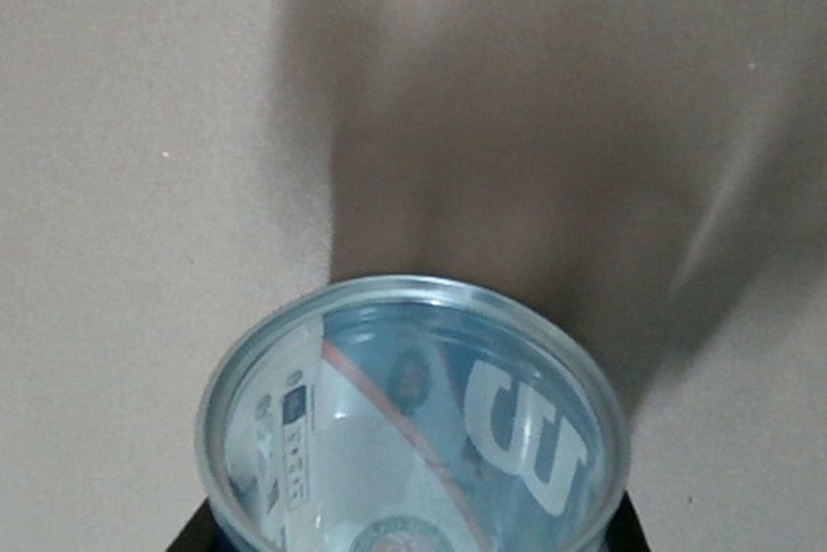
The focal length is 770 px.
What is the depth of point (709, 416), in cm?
17.3
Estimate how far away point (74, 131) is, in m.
0.16
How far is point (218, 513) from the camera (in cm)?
11.9
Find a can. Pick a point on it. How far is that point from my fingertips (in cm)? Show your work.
Where the fingertips would meet: at (421, 543), depth ≈ 16.4 cm
Can: at (416, 452), depth ≈ 17.3 cm
Ahead = object depth - fingertip depth = 17.3 - 16.4 = 0.9 cm
Right of the fingertips ≈ -0.2 cm
Down from the fingertips ≈ -1.7 cm
Distance = √(ahead² + right² + down²) = √(0.9² + (-0.2)² + (-1.7)²) = 1.9 cm
